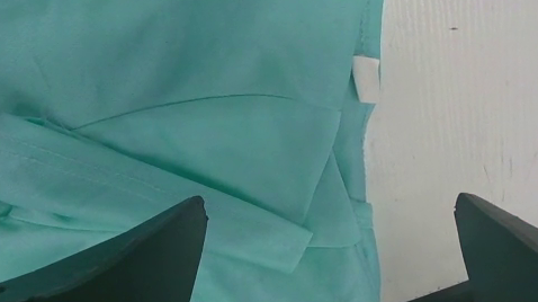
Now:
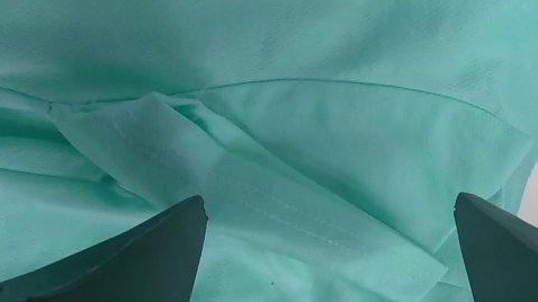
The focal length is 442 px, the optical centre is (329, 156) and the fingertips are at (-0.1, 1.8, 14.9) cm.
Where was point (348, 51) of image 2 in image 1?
[160, 80]
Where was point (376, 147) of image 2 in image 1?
[218, 146]
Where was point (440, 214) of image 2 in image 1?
[293, 188]
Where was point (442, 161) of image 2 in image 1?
[274, 144]
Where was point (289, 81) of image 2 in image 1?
[127, 114]
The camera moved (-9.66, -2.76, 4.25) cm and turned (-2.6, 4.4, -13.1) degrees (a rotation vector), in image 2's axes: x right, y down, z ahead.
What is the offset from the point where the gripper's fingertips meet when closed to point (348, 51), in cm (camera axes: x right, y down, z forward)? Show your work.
Same point in image 1: (160, 80)
Lens distortion: small
With the camera's turn undone = (160, 80) rotated by (2.6, -4.4, 13.1) degrees = (143, 15)
Parallax in x = 143 − 348 = -205 px
Pixels from centre = 143 − 329 = -186 px
Depth = (focal length × move right − pixels from centre × move ahead) ÷ parallax = (442 × (-9.66) − (-186) × 4.25) ÷ (-205) = (-4269.72 − (-790.5)) ÷ (-205) = -3479.22 ÷ (-205) = 17.0 cm
Right of the camera = (x − centre x) × depth ÷ focal length = (348 − 329) × 17.0 ÷ 442 = 0.7 cm
Down from the camera = (y − centre y) × depth ÷ focal length = (51 − 156) × 17.0 ÷ 442 = -4.0 cm
Offset = (right, down, depth) − fingertips = (0.7, -4.0, 17.0) − (-0.1, 1.8, 14.9) = (0.8, -5.8, 2.1) cm
Would closing now pinch that exact spot? no
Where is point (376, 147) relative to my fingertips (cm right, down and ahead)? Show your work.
Same point in image 1: (218, 146)
Lens distortion: small
With the camera's turn undone = (218, 146) rotated by (2.6, -4.4, 13.1) degrees = (189, 96)
Parallax in x = 189 − 376 = -187 px
Pixels from centre = 189 − 329 = -140 px
Depth = (focal length × move right − pixels from centre × move ahead) ÷ parallax = (442 × (-9.66) − (-140) × 4.25) ÷ (-187) = (-4269.72 − (-595)) ÷ (-187) = -3674.72 ÷ (-187) = 19.7 cm
Right of the camera = (x − centre x) × depth ÷ focal length = (376 − 329) × 19.7 ÷ 442 = 2.1 cm
Down from the camera = (y − centre y) × depth ÷ focal length = (147 − 156) × 19.7 ÷ 442 = -0.4 cm
Offset = (right, down, depth) − fingertips = (2.1, -0.4, 19.7) − (-0.1, 1.8, 14.9) = (2.2, -2.2, 4.8) cm
Would closing now pinch that exact spot? no
